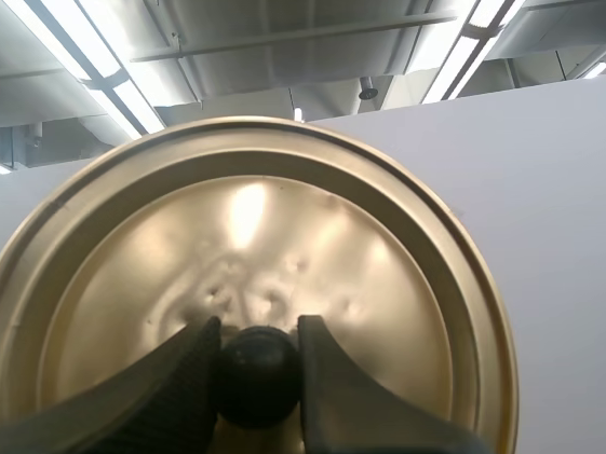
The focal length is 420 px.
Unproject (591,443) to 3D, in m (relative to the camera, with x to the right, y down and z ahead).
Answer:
(0.265, 0.200, 0.380)

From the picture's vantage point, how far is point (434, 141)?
455 mm

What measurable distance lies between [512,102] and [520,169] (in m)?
0.09

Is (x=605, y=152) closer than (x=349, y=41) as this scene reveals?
Yes

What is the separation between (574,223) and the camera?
1.375 ft

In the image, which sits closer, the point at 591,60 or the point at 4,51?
the point at 4,51

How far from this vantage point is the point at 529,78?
2110 mm

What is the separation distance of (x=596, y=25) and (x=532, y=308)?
1625 mm

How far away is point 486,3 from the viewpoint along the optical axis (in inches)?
40.85

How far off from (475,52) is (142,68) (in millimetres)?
981

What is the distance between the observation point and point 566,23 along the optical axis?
1.48 meters

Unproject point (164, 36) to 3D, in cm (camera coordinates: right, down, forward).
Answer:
(-37.3, -51.7, 113.2)

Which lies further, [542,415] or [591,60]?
[591,60]

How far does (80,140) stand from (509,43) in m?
1.91

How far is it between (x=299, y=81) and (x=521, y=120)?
1077 mm

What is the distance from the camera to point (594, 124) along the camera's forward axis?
1.492ft

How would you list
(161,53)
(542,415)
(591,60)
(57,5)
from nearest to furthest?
(542,415) → (57,5) → (161,53) → (591,60)

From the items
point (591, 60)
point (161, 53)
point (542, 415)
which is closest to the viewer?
point (542, 415)

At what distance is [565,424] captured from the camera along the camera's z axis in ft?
1.26

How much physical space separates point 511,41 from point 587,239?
1409 millimetres

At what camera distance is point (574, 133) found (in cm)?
45.2

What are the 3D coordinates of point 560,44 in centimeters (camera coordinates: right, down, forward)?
(98.7, -70.2, 159.7)

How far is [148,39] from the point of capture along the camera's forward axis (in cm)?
112.6
